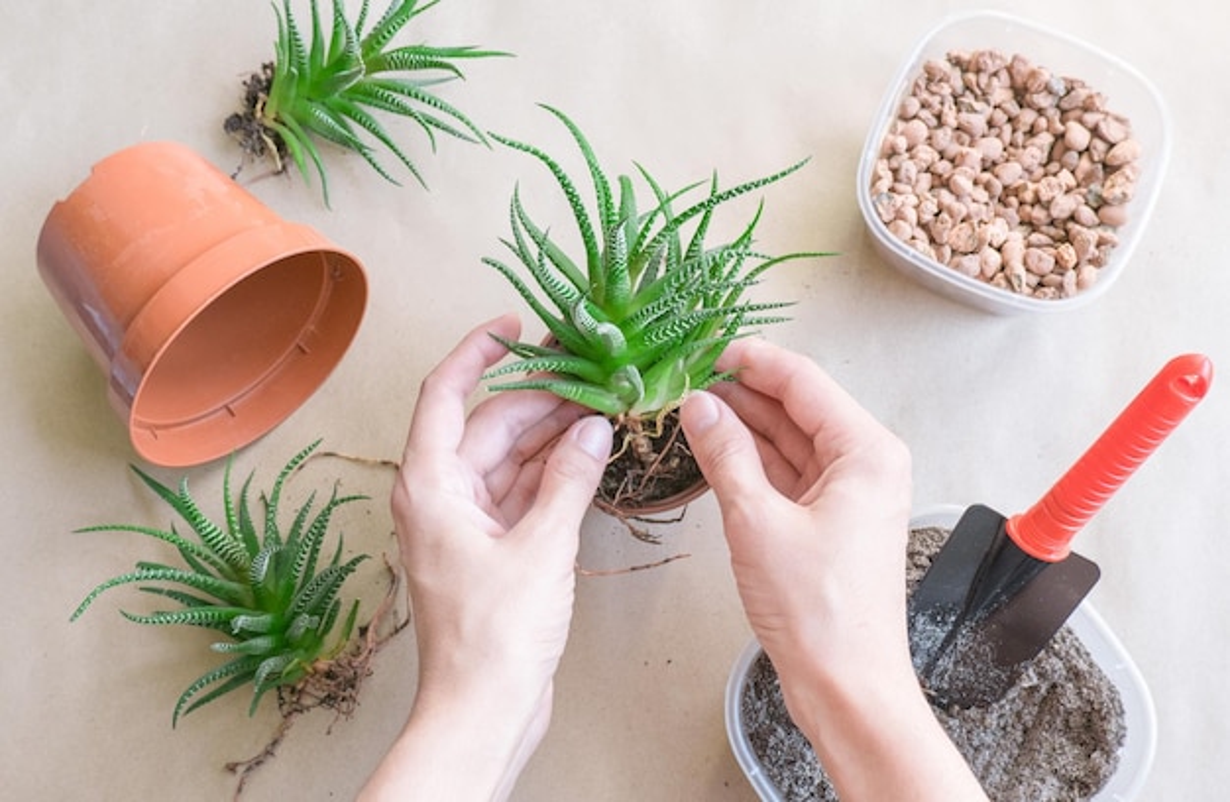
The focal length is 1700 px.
Prompt: Estimate the distance between the camera and the clear plastic tub at (x=1058, y=63). A rough figure will do.
Response: ~864 mm

Prompt: How wide is the garden trowel, for grasping purposes? A rough figure will do.
Response: ~62 mm

Prompt: How far does the camera sit from the garden trowel? A rough figure will do.
Response: ~719 mm

